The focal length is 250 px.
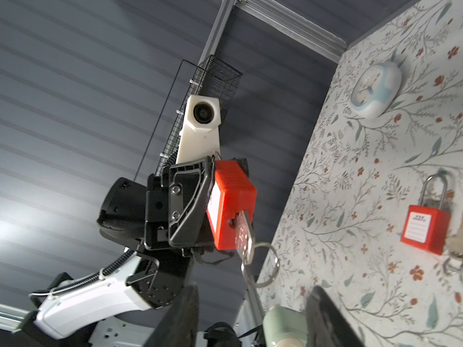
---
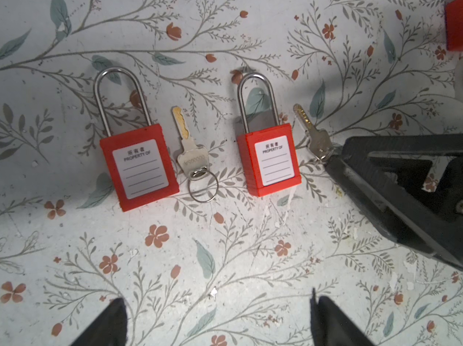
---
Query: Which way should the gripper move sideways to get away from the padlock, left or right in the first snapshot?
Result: Left
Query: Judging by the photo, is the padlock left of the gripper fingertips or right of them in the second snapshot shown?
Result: Left
